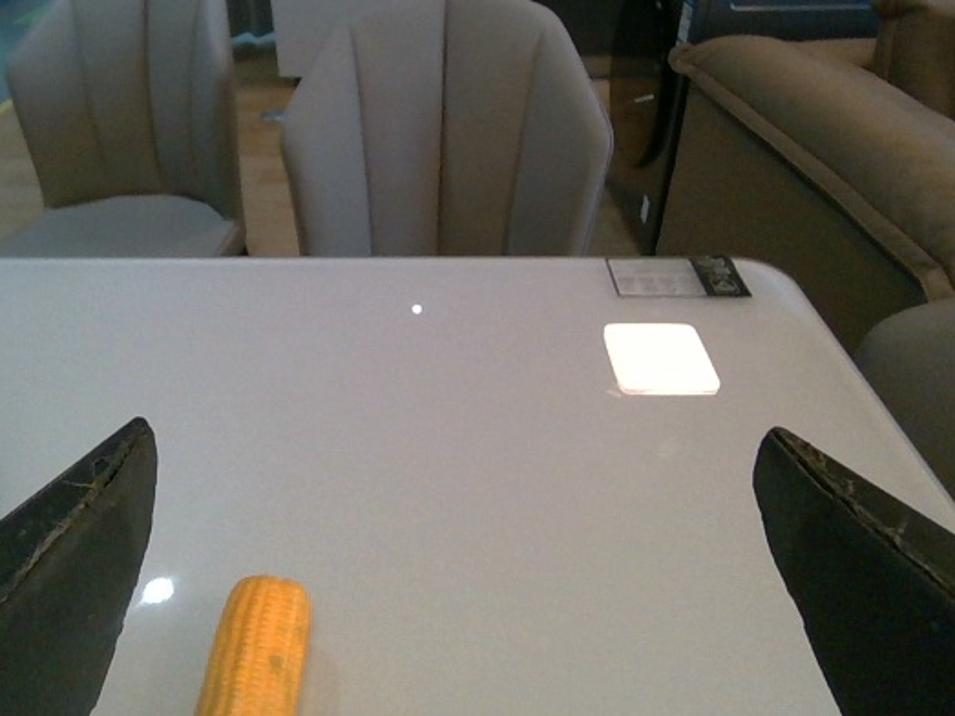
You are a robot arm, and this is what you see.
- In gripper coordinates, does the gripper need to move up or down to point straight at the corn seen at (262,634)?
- Move the gripper down.
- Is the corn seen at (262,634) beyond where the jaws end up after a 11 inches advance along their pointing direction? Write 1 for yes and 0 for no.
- 0
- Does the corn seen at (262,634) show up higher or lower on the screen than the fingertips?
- The corn seen at (262,634) is lower in the 2D image.
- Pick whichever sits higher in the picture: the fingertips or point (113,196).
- Point (113,196) is higher in the picture.
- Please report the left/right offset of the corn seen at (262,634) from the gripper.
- My estimate is 0.079 metres left.
